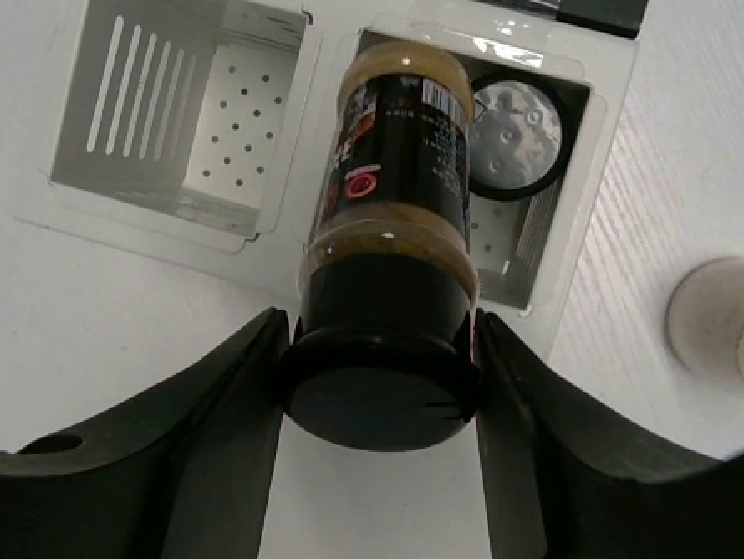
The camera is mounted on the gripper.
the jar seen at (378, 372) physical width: 0.035m
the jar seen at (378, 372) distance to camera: 0.120m
